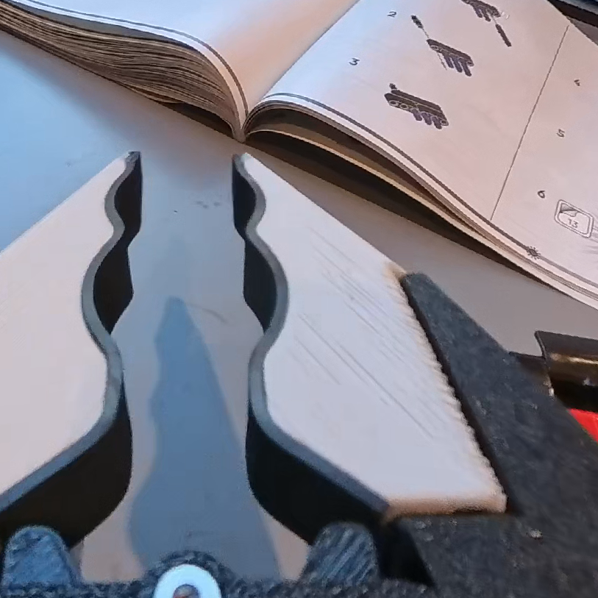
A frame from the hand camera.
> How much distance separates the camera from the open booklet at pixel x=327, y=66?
26.9 cm.
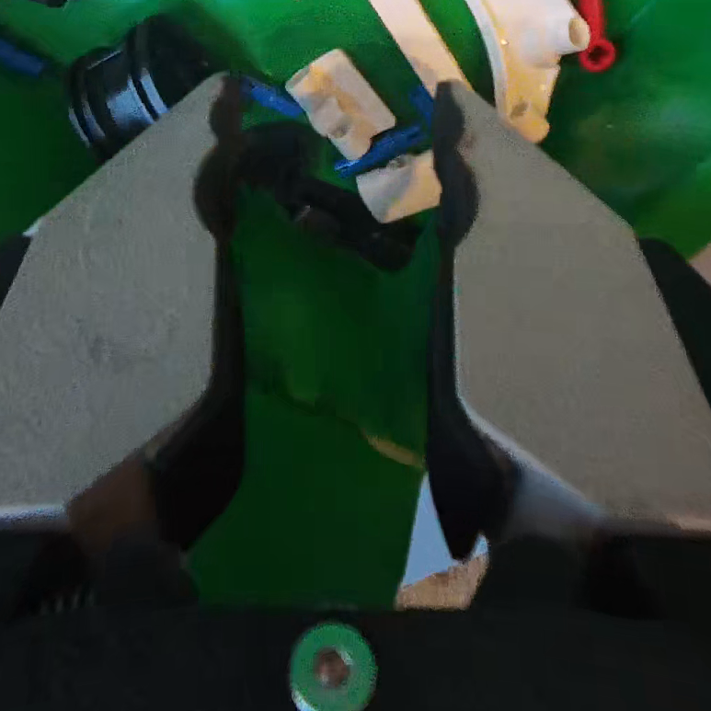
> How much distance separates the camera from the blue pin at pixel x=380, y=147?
17.1 cm.
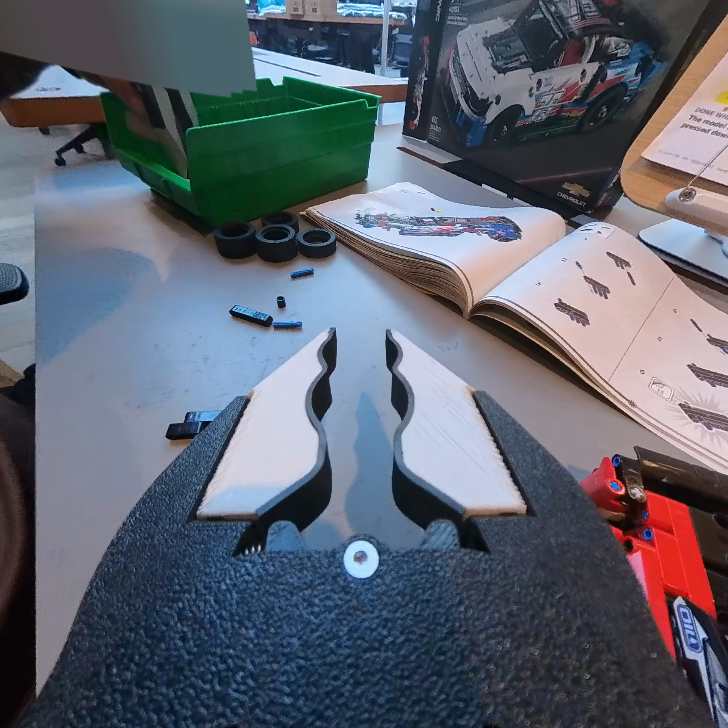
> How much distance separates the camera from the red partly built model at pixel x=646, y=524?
12.9 cm.
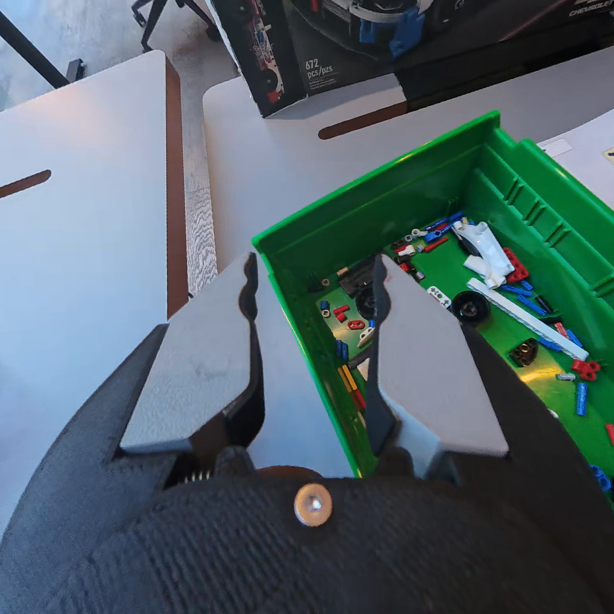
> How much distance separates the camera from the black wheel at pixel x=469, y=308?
26.9 cm.
